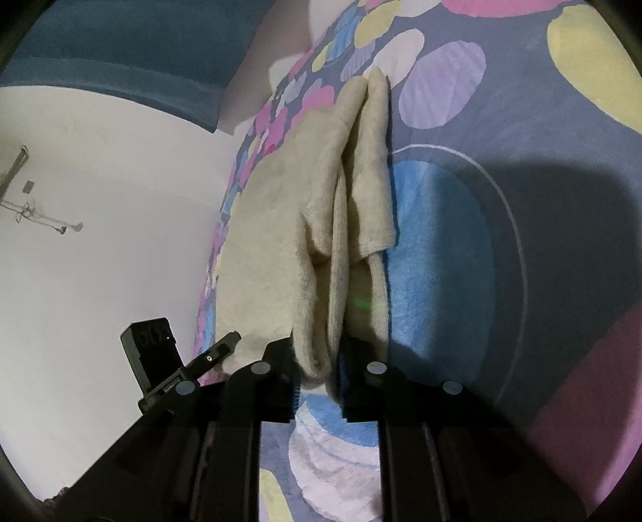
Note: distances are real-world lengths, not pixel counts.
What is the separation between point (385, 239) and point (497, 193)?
0.054m

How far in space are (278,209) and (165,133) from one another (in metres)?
0.949

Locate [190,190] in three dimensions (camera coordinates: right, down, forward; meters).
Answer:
(-0.673, -0.349, 1.111)

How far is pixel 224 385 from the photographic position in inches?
2.83

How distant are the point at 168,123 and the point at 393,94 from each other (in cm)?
95.2

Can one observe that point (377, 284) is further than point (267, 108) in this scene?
No

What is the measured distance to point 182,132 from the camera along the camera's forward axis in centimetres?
76.7

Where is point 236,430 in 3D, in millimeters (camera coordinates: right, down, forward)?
(-22, 45, 50)

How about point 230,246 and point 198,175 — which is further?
point 198,175

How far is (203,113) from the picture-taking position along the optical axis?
2.085ft

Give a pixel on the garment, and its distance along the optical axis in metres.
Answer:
(321, 241), 0.111 metres

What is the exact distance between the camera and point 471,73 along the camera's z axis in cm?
8.4

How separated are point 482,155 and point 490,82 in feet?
0.151

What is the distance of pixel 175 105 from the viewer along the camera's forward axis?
595 mm

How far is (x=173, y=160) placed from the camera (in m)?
0.907

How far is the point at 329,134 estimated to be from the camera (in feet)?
0.485

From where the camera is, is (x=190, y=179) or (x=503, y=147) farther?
(x=190, y=179)

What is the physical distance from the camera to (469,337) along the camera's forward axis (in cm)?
6.7
